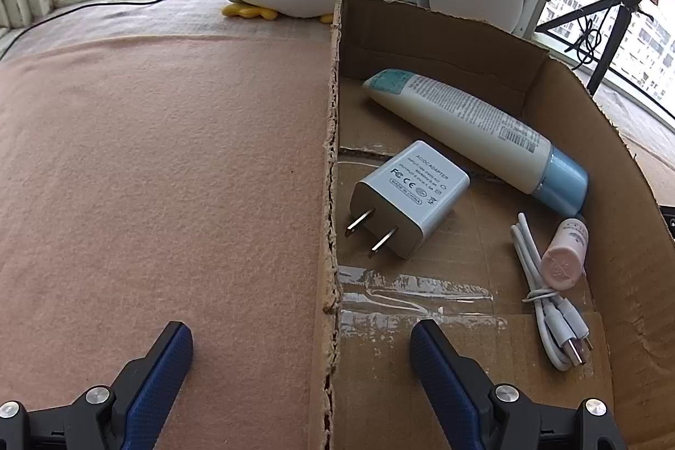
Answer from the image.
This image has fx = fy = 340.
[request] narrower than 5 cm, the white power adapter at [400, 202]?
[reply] yes
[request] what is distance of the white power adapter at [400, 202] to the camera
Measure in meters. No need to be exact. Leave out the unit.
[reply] 0.13
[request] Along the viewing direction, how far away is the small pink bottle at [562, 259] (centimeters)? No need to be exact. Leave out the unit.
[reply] 11
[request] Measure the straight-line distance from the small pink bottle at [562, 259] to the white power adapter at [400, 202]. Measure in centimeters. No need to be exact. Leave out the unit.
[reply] 8
